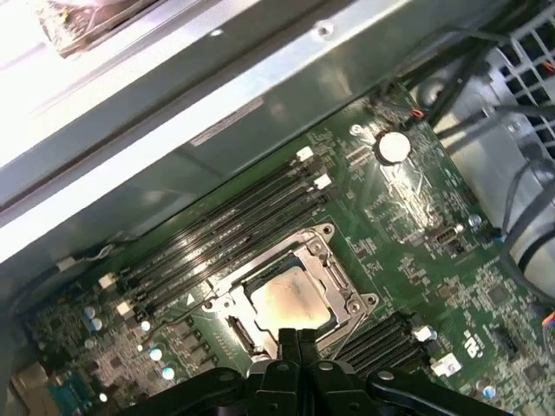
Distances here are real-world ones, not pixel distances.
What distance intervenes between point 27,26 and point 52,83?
0.046 meters

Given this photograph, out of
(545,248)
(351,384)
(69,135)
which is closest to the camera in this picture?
(69,135)

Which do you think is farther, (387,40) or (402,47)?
(402,47)

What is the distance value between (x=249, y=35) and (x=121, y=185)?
0.155 feet

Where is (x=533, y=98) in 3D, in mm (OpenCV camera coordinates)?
(168, -74, 221)

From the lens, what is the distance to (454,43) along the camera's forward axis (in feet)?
0.787

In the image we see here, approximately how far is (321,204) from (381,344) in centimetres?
10.1

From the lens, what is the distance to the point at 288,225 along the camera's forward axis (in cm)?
22.8

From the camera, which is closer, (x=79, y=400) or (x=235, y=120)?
(x=235, y=120)

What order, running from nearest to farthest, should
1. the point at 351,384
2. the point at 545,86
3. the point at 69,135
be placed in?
the point at 69,135 → the point at 351,384 → the point at 545,86

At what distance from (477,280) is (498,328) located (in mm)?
36

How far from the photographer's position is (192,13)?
25.3cm

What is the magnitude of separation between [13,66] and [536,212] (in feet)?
1.177

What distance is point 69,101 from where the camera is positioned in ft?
0.831

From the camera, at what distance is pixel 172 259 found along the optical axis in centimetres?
22.8

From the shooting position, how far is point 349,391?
0.096m

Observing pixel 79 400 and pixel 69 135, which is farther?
pixel 79 400

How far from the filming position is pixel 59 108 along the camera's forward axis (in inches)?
9.96

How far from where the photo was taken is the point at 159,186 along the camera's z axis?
0.155 m

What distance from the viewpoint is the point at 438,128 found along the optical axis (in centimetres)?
24.5

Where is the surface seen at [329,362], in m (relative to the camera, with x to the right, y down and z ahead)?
(0.018, 0.051, 0.116)

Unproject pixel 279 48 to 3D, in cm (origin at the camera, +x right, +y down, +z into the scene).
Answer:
(0.1, -3.9, 8.1)

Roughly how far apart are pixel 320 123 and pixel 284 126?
0.051 m
